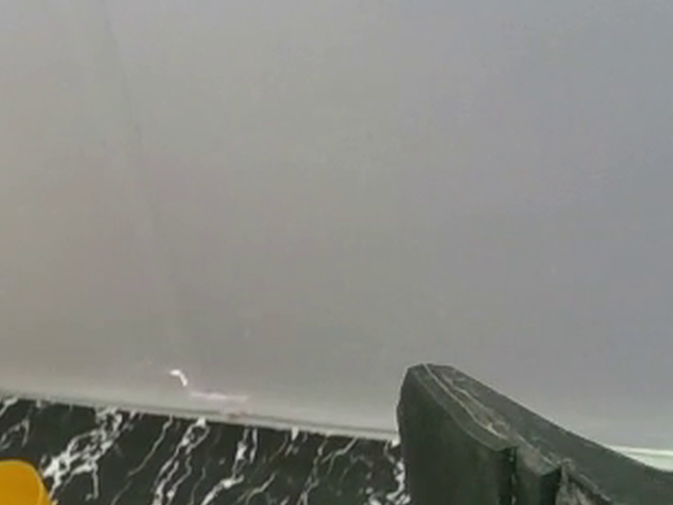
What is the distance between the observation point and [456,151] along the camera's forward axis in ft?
2.226

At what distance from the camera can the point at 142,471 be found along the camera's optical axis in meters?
0.835

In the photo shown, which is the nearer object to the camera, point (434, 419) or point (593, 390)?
point (434, 419)

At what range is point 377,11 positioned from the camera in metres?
0.633

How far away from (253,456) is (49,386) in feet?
0.951

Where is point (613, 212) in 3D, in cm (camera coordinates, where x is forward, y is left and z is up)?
(67.4, -20.0, 2.9)

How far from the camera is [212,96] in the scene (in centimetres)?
70.8

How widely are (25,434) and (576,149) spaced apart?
2.083 feet

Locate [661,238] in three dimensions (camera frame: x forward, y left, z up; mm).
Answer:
(675, -235, 10)

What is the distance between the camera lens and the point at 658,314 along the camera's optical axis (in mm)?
711

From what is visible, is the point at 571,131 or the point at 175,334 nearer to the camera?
the point at 571,131

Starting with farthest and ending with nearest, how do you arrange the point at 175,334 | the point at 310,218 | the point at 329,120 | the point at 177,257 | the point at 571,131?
the point at 175,334, the point at 177,257, the point at 310,218, the point at 329,120, the point at 571,131

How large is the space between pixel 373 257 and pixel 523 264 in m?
0.123

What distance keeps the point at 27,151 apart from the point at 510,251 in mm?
449

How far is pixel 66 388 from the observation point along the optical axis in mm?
954

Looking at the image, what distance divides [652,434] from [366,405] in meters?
0.248

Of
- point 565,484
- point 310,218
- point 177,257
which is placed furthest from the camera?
point 177,257

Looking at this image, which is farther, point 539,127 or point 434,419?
point 539,127

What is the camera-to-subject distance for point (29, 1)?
699 mm

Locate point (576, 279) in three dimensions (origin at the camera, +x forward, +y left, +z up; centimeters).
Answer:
(71.3, -18.5, -2.2)

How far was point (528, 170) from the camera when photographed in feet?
2.206

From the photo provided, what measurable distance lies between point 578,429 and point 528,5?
1.256 ft

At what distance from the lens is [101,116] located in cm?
74.8
